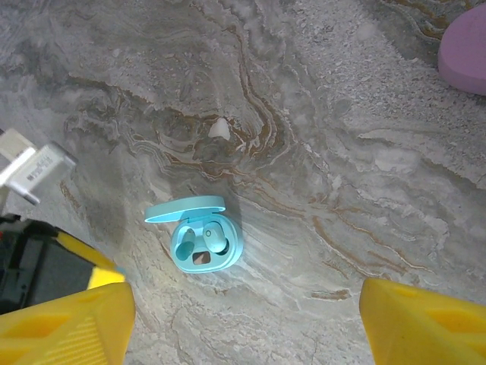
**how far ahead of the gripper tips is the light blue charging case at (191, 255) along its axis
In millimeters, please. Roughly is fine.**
105

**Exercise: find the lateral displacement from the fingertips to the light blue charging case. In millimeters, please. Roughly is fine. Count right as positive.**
-39

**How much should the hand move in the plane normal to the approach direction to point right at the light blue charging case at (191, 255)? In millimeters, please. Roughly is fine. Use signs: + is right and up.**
(-39, -68)

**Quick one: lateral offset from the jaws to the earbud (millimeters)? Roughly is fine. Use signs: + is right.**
-20

